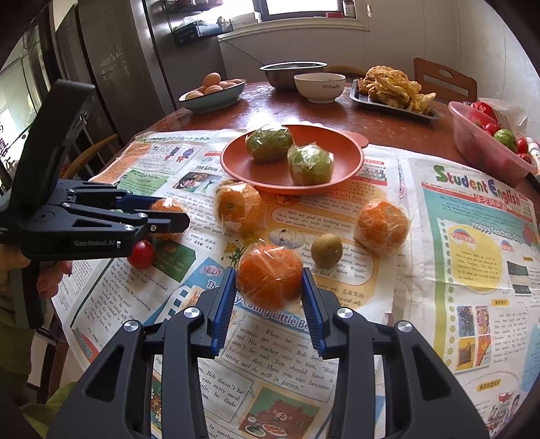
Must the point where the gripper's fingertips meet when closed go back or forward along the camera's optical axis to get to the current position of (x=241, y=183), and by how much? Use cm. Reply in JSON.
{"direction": "forward", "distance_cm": 3.8}

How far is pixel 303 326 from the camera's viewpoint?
121 millimetres

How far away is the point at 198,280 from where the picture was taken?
0.507 feet

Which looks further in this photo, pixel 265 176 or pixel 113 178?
pixel 113 178

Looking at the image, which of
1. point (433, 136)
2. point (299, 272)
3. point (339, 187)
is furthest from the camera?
point (433, 136)

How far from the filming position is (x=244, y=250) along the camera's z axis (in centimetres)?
16.9

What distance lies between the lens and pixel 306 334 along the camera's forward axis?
0.117m

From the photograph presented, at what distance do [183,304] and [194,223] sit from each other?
83 mm

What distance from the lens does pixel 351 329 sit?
66 millimetres

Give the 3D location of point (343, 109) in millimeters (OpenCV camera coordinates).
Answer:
(152, -224, 349)

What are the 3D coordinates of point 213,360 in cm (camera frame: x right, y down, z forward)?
(-3.6, 9.1, 11.2)

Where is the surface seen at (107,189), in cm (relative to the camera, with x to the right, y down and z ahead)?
(-15.5, -3.2, 15.5)

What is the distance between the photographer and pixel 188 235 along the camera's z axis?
188mm

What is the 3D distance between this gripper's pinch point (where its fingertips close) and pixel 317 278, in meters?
0.038

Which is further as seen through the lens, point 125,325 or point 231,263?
point 231,263

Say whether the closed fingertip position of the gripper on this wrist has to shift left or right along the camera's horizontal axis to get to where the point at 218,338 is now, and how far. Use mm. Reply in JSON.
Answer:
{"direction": "left", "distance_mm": 21}

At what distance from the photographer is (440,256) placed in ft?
0.425

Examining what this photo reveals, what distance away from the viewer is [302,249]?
0.160 m

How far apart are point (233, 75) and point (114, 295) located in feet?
4.558

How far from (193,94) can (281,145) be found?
0.376m

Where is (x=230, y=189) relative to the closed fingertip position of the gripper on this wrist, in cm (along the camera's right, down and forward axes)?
(-3.0, -6.3, 3.0)

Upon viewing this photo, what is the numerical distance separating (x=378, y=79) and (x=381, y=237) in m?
0.424

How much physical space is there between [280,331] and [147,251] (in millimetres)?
130

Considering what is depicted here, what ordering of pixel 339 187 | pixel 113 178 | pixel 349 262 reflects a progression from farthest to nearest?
pixel 113 178, pixel 339 187, pixel 349 262

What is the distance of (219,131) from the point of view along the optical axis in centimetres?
32.5

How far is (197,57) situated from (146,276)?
44.99 inches

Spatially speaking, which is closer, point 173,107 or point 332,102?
point 332,102
